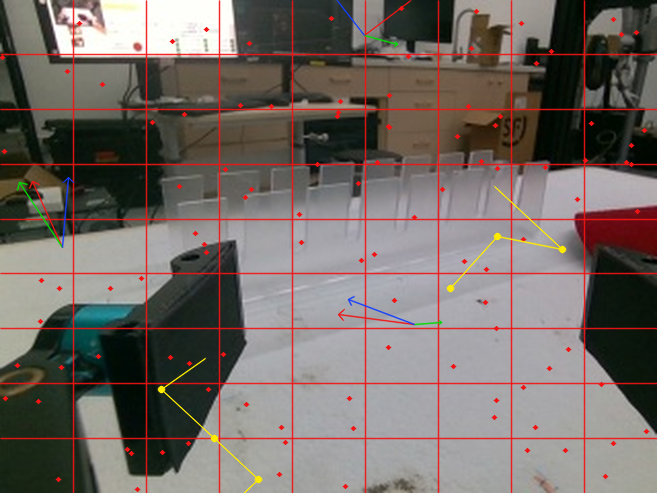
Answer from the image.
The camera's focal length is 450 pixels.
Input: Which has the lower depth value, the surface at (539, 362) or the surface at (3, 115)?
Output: the surface at (539, 362)
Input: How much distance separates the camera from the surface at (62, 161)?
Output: 100.3 inches
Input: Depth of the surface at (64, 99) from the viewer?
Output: 109.7 inches
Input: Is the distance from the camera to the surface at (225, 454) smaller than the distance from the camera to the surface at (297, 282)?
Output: yes
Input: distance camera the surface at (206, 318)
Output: 3.4 inches
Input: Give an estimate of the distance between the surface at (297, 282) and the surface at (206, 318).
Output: 8.0 inches
